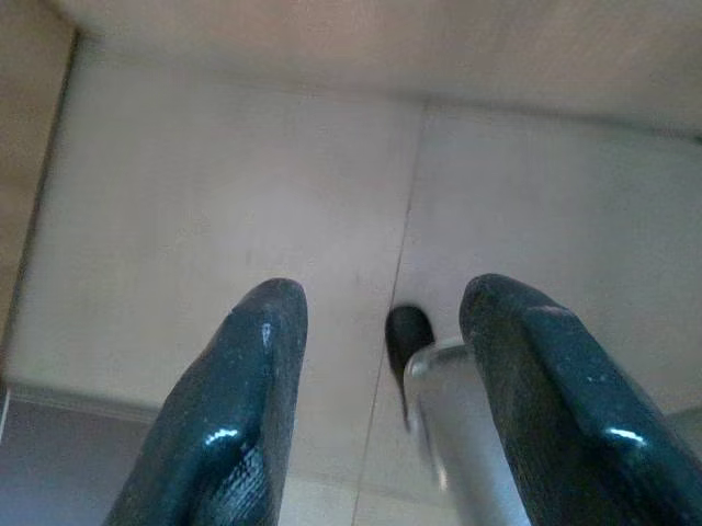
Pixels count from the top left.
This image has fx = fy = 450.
Prompt: If you measured straight from point (377,49) to point (56,386) with a ruler, what would you get? (Unit: inches) Answer in JSON.
Response: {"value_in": 27.3}

Prompt: what depth is point (218,376) at
(Unit: inches) Answer in JSON.
Response: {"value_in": 2.4}

Prompt: Need depth of point (523,167) from the camera. (Unit: inches) Answer in JSON.
Response: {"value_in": 26.2}

Prompt: What distance is point (56,386) from the camera at? (Unit: inches) Answer in JSON.
Response: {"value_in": 26.6}

Prompt: Please report the distance between the lens and point (377,49). (Unit: inches) Answer in JSON.
Response: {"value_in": 22.2}

